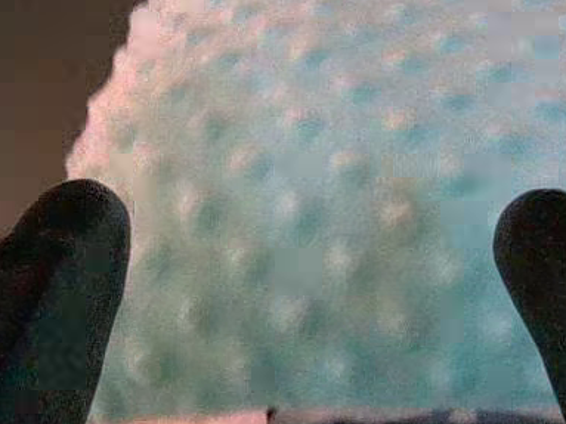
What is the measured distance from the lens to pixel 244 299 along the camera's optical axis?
0.517 feet

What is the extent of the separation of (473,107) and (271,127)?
58 millimetres

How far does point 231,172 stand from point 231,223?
15 millimetres

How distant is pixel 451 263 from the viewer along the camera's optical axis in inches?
5.94

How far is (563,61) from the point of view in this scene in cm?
17.8

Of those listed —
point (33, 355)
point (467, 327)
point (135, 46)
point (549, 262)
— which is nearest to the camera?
point (33, 355)

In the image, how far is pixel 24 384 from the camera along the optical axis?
0.206ft

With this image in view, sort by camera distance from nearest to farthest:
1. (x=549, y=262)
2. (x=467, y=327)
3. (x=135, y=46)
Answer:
(x=549, y=262)
(x=467, y=327)
(x=135, y=46)

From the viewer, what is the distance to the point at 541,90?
170mm

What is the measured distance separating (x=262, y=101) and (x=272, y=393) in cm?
8.3

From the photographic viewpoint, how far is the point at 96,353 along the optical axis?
0.086 m

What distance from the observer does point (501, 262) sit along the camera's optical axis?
10.5 cm

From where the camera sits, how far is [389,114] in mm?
169

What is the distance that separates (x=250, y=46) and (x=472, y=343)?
115mm

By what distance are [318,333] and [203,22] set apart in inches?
4.85

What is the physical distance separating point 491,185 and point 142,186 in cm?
9.6

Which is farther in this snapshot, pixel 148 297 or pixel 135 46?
pixel 135 46

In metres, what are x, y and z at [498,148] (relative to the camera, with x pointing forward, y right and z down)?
(0.160, 0.058, -0.017)

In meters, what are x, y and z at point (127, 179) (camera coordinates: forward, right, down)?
(0.177, -0.046, -0.010)

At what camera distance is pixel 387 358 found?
15.5 cm

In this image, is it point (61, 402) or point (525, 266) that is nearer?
point (61, 402)

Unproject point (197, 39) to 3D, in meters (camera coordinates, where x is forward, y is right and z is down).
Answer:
(0.208, -0.030, -0.061)
